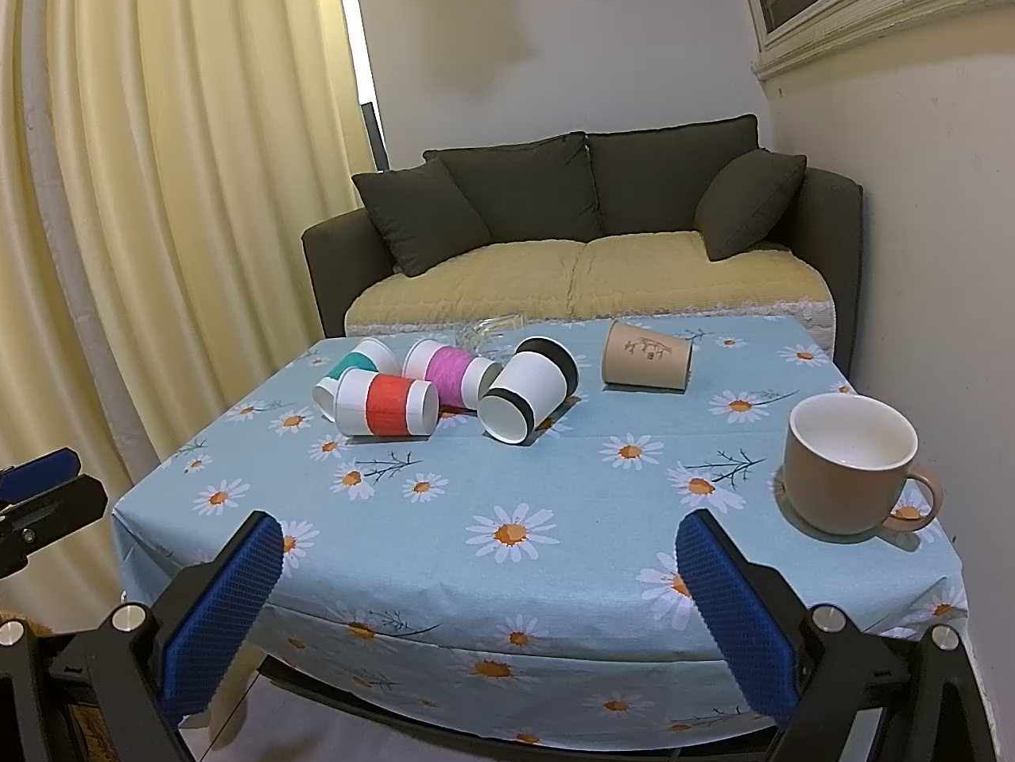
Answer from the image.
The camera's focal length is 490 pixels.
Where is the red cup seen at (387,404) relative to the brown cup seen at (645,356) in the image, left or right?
left
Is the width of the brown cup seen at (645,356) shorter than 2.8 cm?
no
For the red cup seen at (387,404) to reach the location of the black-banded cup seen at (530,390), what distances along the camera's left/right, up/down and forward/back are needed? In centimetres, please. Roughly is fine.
13 cm right / 1 cm up / 3 cm back
